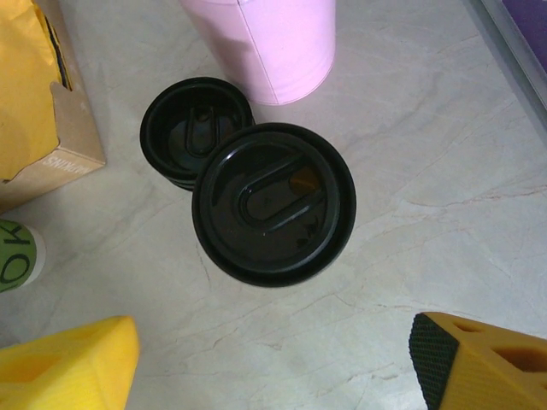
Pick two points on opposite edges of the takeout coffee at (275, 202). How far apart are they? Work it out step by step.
Physical span ≈ 8.8 cm
Edge pixels: (204, 250), (342, 159)
Apparent span = √((342 - 204)² + (250 - 159)²) = 165 px
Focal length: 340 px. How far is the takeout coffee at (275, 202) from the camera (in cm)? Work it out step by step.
Distance = focal length · physical span / apparent span = 340 · 8.8 / 165 = 18.1 cm
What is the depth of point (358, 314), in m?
0.271
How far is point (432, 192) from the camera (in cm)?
27.0
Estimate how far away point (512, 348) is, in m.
0.070
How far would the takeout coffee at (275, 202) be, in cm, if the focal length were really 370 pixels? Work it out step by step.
Distance = focal length · physical span / apparent span = 370 · 8.8 / 165 = 19.7 cm
